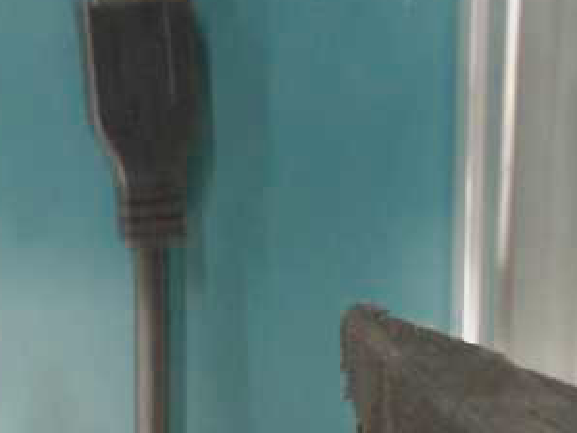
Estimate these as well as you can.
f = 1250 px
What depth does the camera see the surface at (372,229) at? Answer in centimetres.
19.0
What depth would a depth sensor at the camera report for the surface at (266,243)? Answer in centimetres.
19.0
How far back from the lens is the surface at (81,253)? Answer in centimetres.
18.7
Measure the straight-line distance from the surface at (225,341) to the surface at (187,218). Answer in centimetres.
2.1
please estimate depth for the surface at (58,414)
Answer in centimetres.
19.4
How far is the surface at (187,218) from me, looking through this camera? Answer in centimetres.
18.8
